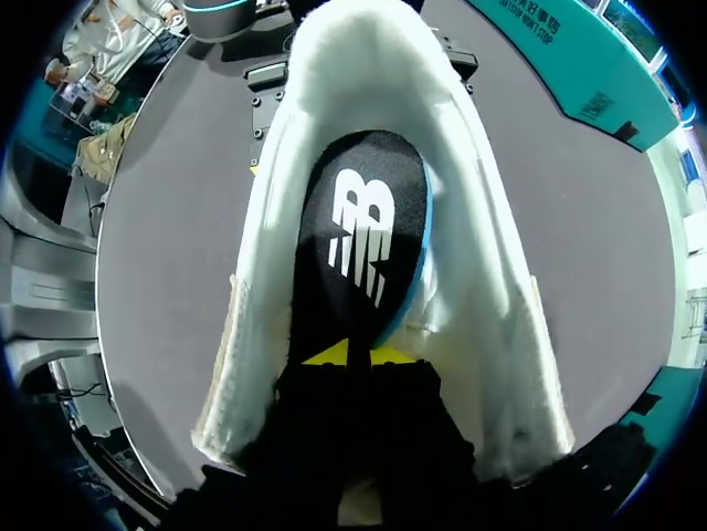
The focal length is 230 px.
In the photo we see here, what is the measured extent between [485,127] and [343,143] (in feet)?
0.44

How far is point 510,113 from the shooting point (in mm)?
153

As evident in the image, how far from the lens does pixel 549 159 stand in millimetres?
144

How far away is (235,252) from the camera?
0.15m

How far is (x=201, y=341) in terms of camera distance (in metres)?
0.14

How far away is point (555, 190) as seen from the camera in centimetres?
14.0

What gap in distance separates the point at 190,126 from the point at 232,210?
0.475 ft

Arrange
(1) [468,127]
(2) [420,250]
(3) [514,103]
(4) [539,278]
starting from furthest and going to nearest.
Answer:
(3) [514,103] → (4) [539,278] → (2) [420,250] → (1) [468,127]

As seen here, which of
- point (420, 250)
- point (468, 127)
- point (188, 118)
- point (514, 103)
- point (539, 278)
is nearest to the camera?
point (468, 127)

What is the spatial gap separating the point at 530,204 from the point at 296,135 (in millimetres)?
167

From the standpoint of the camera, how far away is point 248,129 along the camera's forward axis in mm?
168

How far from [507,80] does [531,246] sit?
0.19 meters

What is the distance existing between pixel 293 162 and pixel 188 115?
251 millimetres

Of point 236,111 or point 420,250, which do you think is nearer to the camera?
point 420,250

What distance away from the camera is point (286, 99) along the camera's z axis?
63mm

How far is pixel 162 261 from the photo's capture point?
0.515 feet

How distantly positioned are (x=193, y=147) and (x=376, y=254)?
21.6 centimetres

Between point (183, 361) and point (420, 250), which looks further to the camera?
point (183, 361)

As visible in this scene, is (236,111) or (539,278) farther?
(236,111)

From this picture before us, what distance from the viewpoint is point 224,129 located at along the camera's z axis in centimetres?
17.2

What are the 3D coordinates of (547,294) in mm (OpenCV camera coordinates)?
(138, 29, 129)

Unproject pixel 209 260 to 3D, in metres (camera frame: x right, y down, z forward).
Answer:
(-0.113, 0.004, 0.152)

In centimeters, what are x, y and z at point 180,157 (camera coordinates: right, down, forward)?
(-18.3, -10.0, 17.4)
